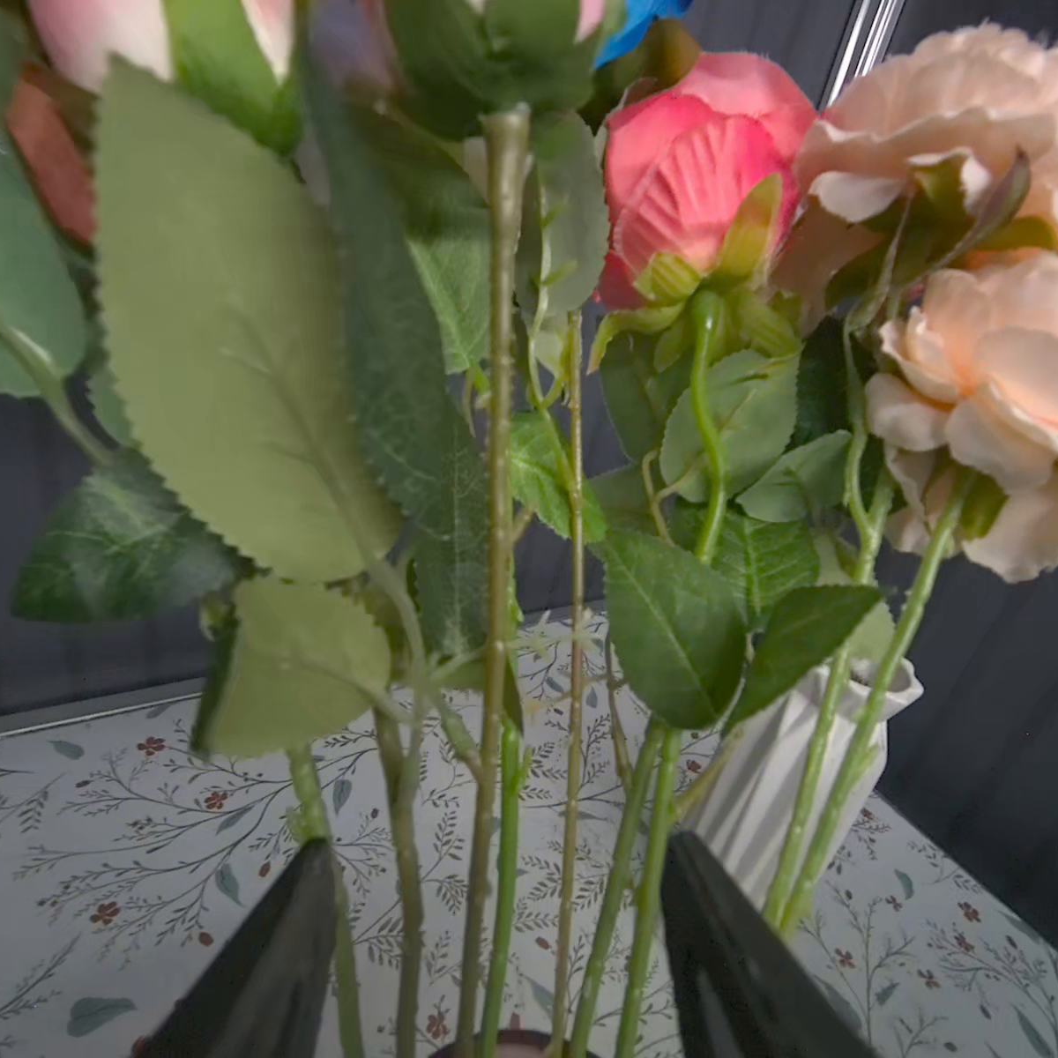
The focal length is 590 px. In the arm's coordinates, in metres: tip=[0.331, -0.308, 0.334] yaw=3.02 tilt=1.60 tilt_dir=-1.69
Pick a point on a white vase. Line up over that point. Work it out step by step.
White vase: at (741, 817)
Spot straight below the gripper: below the image
Gap right in the image: about 0.184 m
Gap up in the image: about 0.187 m
Image right, in the arm's axes = (cos(yaw), sin(yaw)) = (cos(3.02), sin(3.02)) = (-0.993, 0.121)
Image up, in the arm's axes = (-sin(yaw), cos(yaw)) = (-0.121, -0.993)
Move = gap right * image right + gap up * image up = 0.184 * (-0.993, 0.121) + 0.187 * (-0.121, -0.993) = (-0.205, -0.163) m
New position = tip + move = (0.331, -0.308) + (-0.205, -0.163) = (0.126, -0.471) m
Length of the move = sqrt((-0.205)^2 + (-0.163)^2) = 0.262 m
Lined up to begin with (within 0.02 m)? 0.262 >= 0.02, so no
